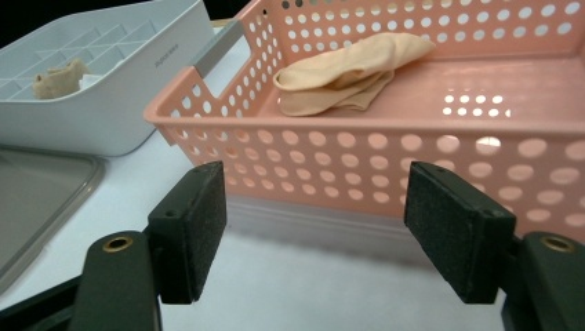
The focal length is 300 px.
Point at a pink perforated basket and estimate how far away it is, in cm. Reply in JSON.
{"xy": [476, 112], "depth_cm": 23.4}
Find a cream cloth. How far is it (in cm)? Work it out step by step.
Pixel: (335, 79)
Opposite edges: (281, 102), (431, 50)
Size in pixels = √((431 - 281)² + (102 - 50)²) = 159 px
Physical size ≈ 14.6 cm
Distance from the camera = focal length · physical size / size in pixels = 300 · 14.6 / 159 = 27.5 cm
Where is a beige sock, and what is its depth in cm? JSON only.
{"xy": [55, 84], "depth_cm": 29.1}
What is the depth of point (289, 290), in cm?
17.6
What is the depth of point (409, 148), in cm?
13.9
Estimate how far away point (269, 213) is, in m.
0.218
